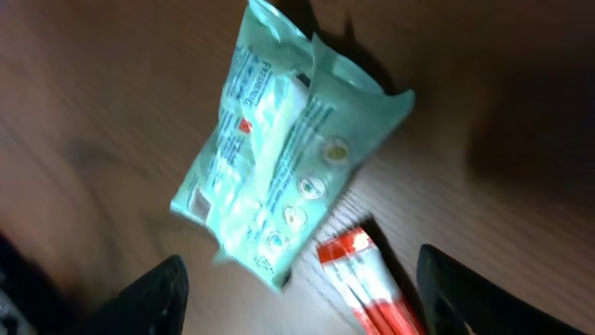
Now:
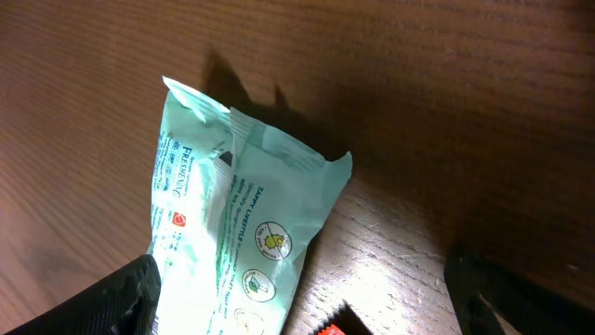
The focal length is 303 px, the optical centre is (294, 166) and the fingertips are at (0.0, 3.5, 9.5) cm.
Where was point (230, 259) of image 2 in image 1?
[289, 164]
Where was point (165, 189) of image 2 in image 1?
[238, 97]
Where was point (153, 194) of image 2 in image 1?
[225, 99]
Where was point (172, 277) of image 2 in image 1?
[229, 174]
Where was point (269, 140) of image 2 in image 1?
[338, 69]
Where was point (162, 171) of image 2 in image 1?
[238, 80]
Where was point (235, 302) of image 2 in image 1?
[286, 199]
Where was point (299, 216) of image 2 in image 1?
[361, 135]
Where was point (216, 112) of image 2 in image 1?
[291, 34]
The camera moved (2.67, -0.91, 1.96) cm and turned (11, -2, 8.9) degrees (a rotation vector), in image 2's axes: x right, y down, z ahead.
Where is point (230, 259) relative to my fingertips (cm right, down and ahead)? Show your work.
In image 1: (289, 164)
Lens distortion: small
Corrected for the turn = (289, 164) rotated by (-11, 2, -8.9) degrees = (304, 223)
Disparity in x = 304 − 230 = 74 px
Pixels from centre = 304 − 294 = 10 px
Depth = (focal length × move right − pixels from centre × move ahead) / disparity = (303 × 2.67 − 10 × 1.96) / 74 = (809.01 − 19.6) / 74 = 789.41 / 74 = 10.7 cm
Right of the camera = (x − centre x) × depth / focal length = (230 − 294) × 10.7 / 303 = -2.3 cm
Down from the camera = (y − centre y) × depth / focal length = (259 − 166) × 10.7 / 303 = 3.3 cm
Offset = (right, down, depth) − fingertips = (-2.3, 3.3, 10.7) − (0.0, 3.5, 9.5) = (-2.3, -0.2, 1.2) cm
Between the fingers? maybe
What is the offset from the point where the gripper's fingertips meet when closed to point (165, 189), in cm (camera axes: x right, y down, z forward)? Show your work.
In image 1: (238, 97)
Lens distortion: small
Corrected for the turn = (238, 97) rotated by (-11, 2, -8.9) degrees = (245, 165)
Disparity in x = 245 − 165 = 80 px
Pixels from centre = 245 − 294 = -49 px
Depth = (focal length × move right − pixels from centre × move ahead) / disparity = (303 × 2.67 − (-49) × 1.96) / 80 = (809.01 − (-96.04)) / 80 = 905.05 / 80 = 11.3 cm
Right of the camera = (x − centre x) × depth / focal length = (165 − 294) × 11.3 / 303 = -4.8 cm
Down from the camera = (y − centre y) × depth / focal length = (189 − 166) × 11.3 / 303 = 0.9 cm
Offset = (right, down, depth) − fingertips = (-4.8, 0.9, 11.3) − (0.0, 3.5, 9.5) = (-4.8, -2.6, 1.8) cm
Between the fingers? no
